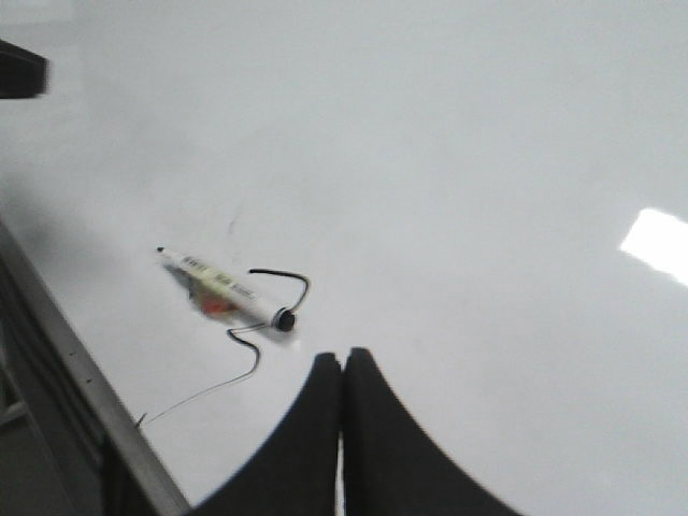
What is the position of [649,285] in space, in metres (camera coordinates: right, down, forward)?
(0.166, 0.021, 0.286)

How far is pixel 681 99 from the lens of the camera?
1.037ft

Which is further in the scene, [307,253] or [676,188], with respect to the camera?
[307,253]

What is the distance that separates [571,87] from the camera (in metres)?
0.349

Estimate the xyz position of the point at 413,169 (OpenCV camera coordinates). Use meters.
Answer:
(0.052, -0.054, 0.377)

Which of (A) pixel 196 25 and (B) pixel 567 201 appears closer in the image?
(B) pixel 567 201

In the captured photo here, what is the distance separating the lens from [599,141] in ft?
1.076

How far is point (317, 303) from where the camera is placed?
14.36 inches

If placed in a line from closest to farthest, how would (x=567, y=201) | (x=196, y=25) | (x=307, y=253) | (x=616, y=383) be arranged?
1. (x=616, y=383)
2. (x=567, y=201)
3. (x=307, y=253)
4. (x=196, y=25)

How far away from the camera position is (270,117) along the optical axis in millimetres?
452

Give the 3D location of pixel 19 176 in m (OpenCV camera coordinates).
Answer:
(-0.322, -0.069, 0.537)

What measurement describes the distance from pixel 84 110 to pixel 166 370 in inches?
12.32

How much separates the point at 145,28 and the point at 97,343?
13.58 inches

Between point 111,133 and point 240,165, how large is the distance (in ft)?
0.535

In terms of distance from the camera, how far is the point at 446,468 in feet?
0.233

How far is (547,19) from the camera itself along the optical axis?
37.5cm

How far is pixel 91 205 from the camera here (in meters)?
0.485

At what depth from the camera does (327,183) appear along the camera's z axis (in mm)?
403

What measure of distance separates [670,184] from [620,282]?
0.064 m

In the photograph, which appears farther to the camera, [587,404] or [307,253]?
[307,253]

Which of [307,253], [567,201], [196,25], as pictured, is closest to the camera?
[567,201]

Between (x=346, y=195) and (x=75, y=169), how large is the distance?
0.289 meters

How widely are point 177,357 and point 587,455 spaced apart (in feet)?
0.891
